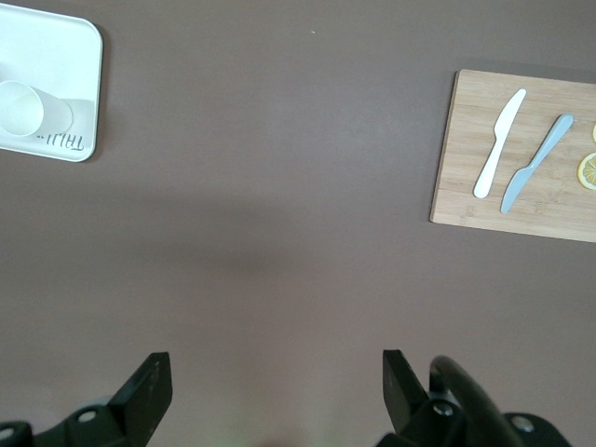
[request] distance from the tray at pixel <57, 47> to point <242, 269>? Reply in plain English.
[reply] I get 460mm.
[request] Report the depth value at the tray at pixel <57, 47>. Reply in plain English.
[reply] 562mm or so.
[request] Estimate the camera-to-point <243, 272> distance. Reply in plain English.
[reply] 621mm from the camera.
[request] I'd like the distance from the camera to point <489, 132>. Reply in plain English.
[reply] It's 560mm away.
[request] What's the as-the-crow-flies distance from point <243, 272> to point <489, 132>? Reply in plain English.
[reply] Just about 458mm.
